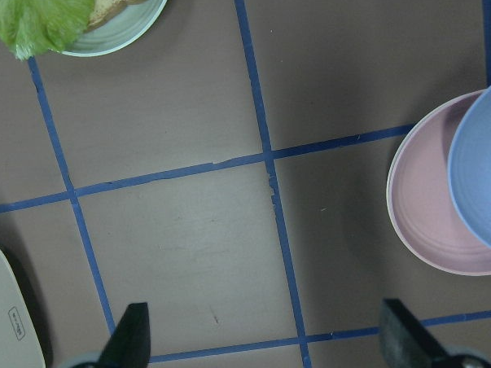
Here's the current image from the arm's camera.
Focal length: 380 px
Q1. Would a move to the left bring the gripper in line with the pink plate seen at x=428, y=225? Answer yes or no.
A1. no

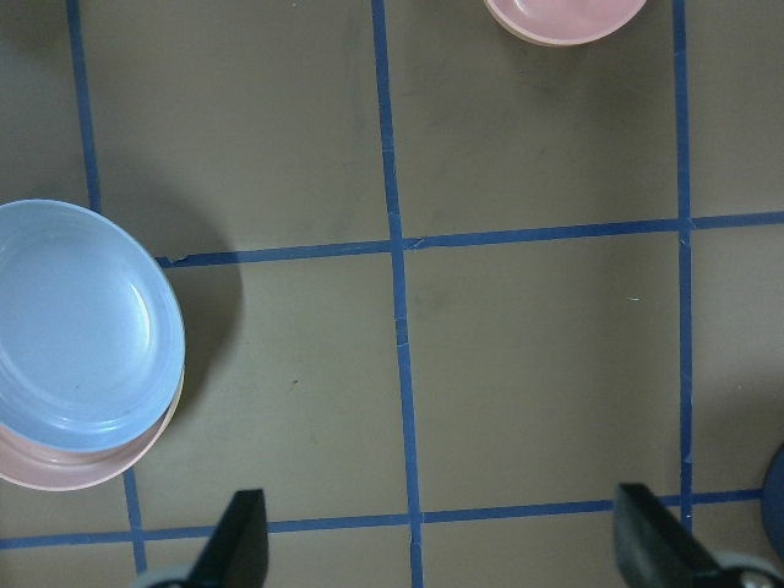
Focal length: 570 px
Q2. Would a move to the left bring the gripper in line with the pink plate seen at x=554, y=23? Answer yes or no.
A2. no

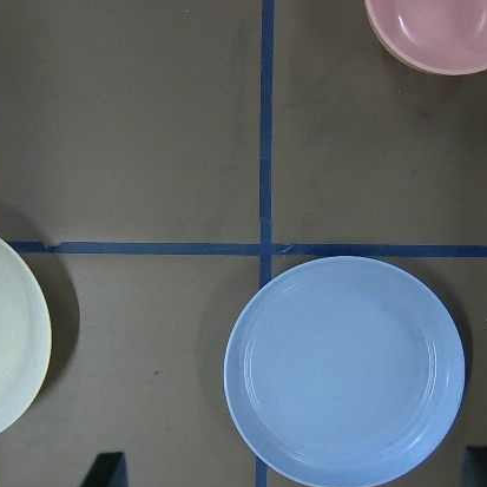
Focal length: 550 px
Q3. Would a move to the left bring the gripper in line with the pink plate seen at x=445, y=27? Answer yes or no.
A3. no

